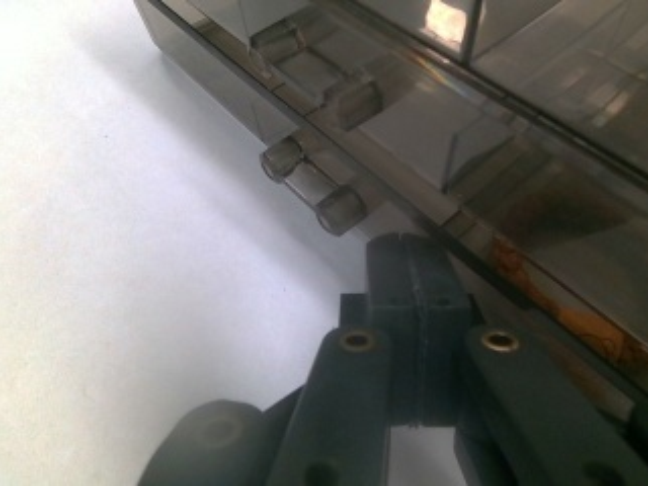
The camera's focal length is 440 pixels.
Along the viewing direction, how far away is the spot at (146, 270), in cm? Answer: 13.7 centimetres
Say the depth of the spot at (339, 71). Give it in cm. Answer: 9.4 centimetres
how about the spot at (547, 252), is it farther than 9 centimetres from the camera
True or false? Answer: False
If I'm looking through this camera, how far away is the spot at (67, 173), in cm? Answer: 16.2 centimetres
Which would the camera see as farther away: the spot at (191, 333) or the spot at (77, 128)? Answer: The spot at (77, 128)
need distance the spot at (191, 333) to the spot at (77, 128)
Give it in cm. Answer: 10.0 centimetres
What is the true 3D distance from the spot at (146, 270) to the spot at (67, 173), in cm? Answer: 5.5 centimetres
